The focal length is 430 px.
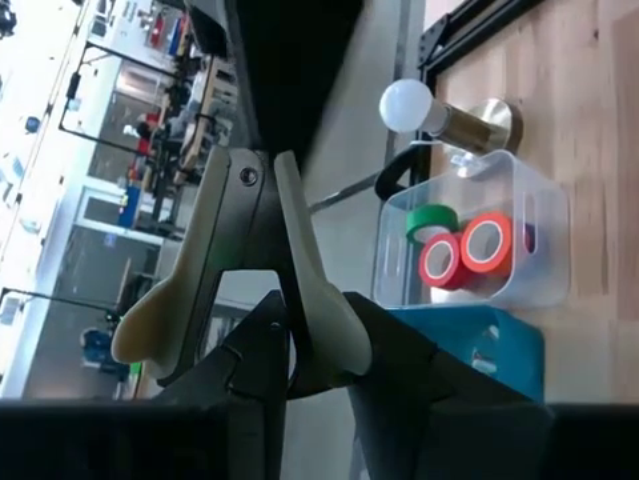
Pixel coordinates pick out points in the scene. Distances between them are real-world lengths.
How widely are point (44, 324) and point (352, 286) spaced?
2.843m

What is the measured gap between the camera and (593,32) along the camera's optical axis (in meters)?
0.460

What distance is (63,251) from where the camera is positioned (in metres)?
3.752

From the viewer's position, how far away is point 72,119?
378.2cm

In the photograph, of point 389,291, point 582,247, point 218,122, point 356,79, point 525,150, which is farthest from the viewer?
point 218,122

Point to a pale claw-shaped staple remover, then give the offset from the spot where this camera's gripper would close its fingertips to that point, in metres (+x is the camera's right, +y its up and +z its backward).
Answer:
(241, 254), offset (-0.018, 0.017, 0.012)

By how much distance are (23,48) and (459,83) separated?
438.6 cm

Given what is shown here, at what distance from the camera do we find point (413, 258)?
1.882 ft

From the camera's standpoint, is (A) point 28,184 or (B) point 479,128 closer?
(B) point 479,128

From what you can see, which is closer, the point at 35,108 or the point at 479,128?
the point at 479,128

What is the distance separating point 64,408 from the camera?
0.109ft

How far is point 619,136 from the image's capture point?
1.339 feet

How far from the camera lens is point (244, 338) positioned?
0.077 metres

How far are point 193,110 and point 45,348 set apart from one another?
240.9 cm

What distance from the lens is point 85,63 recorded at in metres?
3.827

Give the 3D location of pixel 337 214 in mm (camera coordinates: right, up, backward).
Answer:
(108, 165, -2779)

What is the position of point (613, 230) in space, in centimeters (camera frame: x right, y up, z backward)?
(25.2, 0.8, -39.1)

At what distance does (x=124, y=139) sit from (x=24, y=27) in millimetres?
1271
